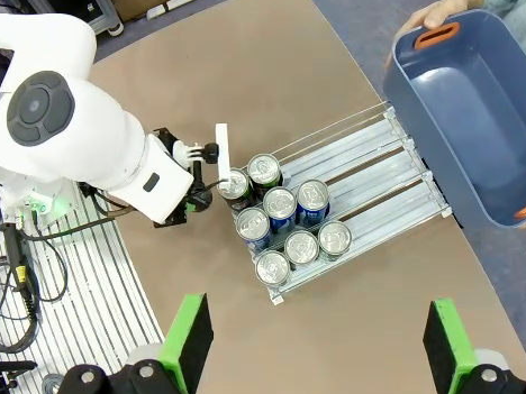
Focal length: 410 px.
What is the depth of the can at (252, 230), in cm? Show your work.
Physical size ≈ 4.8 cm
Edge pixels: (241, 236), (269, 222)
Size in the image = √((269 − 241)² + (236 − 222)²) = 31 px
Depth = focal length × physical size / size in the image = 410 × 4.8 / 31 = 63.5 cm
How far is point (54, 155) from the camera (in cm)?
28.8
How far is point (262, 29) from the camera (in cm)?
86.8
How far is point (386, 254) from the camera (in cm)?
73.8
